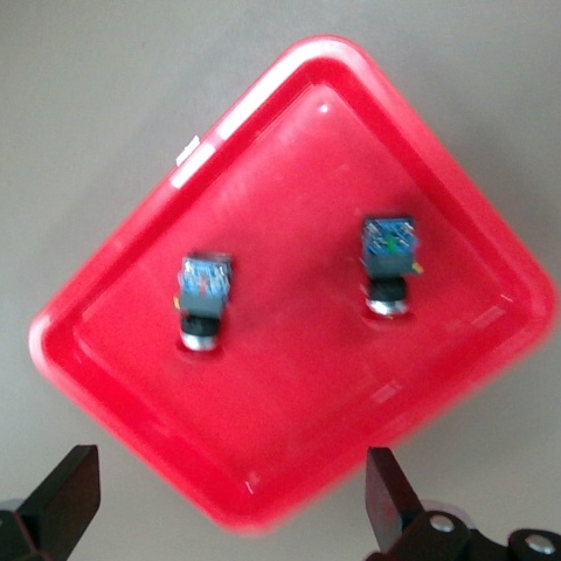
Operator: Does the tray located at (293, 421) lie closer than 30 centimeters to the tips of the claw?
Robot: yes
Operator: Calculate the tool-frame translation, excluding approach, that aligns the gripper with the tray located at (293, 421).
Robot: right: 3.6 centimeters / down: 7.3 centimeters
